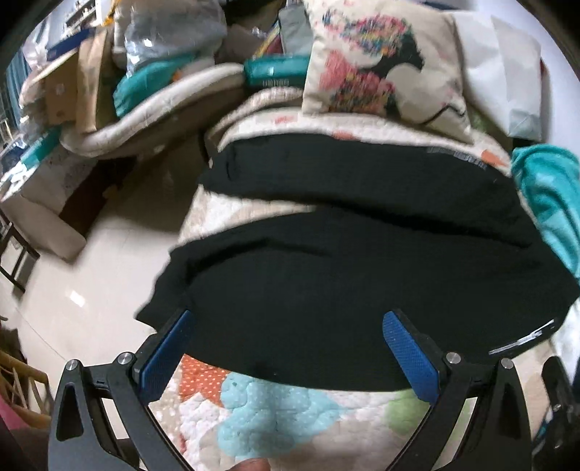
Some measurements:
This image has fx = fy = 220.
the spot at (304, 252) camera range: 0.20 meters
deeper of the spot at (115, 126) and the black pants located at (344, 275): the spot at (115, 126)
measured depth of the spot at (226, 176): 0.27 meters
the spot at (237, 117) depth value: 0.40 meters
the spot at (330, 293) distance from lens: 0.18 meters
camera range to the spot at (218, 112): 0.42 meters
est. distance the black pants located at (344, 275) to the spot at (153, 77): 0.60 meters
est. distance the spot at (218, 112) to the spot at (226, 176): 0.26 meters
